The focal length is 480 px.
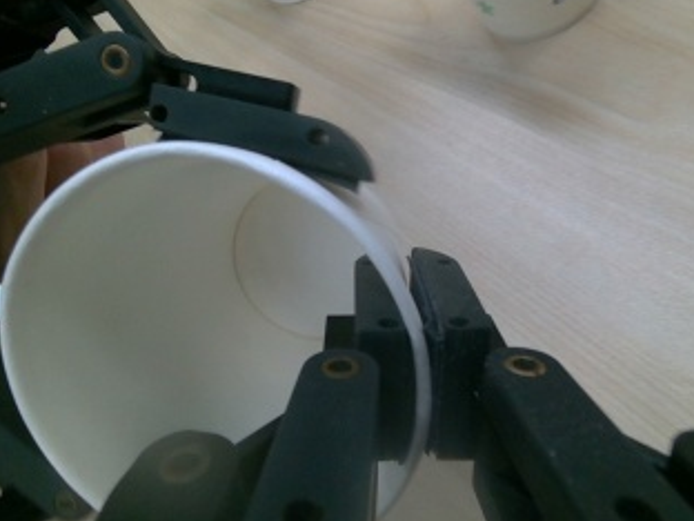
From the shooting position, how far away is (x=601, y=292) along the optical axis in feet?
0.520

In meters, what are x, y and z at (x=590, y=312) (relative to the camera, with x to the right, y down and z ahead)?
(0.081, 0.017, 0.158)

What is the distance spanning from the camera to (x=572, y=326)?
160mm

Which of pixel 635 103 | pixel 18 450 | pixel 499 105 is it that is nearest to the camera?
pixel 18 450

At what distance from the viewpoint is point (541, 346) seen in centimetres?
16.3

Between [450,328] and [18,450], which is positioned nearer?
[450,328]

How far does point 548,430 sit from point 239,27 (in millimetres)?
316

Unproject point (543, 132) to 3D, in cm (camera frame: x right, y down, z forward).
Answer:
(7.6, -5.0, 18.5)

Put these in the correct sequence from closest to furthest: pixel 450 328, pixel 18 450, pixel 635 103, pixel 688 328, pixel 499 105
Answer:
1. pixel 450 328
2. pixel 18 450
3. pixel 688 328
4. pixel 635 103
5. pixel 499 105

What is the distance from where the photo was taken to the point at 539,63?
194 millimetres

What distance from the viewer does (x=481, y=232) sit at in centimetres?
18.6

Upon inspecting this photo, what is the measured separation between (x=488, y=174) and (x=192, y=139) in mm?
135

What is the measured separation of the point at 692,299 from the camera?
5.71 inches

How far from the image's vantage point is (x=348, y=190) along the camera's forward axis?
0.084m

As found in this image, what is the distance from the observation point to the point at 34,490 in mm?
93

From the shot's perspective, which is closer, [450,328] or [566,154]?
[450,328]

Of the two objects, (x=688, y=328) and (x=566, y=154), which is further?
(x=566, y=154)

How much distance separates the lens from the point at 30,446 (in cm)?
9.0

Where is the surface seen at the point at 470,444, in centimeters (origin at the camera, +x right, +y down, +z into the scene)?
(2.0, 2.9, 7.7)

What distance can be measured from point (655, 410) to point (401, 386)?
0.109 meters

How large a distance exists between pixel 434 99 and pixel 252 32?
0.146 meters

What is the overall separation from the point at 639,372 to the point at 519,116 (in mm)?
105

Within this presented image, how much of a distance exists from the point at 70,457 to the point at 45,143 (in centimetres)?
5.9
